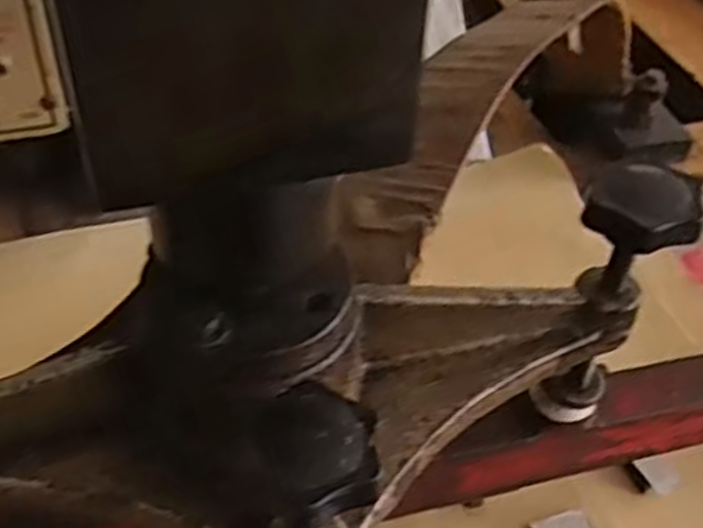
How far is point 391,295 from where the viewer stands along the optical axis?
26.1cm

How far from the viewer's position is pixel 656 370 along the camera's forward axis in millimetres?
348

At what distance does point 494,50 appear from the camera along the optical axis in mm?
435

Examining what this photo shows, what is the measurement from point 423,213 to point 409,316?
10.2 cm

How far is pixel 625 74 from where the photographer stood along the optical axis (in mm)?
590

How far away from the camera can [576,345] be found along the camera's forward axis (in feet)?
0.934

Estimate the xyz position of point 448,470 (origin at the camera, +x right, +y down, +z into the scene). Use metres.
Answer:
(0.036, 0.079, 0.326)

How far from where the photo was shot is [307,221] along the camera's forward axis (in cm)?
22.0

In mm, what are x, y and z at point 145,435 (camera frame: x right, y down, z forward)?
(-58, 49, 239)

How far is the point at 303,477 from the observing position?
0.596 feet

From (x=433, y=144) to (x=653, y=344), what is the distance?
0.580ft

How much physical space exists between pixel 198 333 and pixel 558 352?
0.121 metres

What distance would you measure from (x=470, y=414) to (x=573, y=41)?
34.6 centimetres

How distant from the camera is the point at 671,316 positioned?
47.9 centimetres

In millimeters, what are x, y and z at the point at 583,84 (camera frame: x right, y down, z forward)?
(151, -113, 609)

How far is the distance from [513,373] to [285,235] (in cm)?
9.6

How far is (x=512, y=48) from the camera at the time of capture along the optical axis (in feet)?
1.435
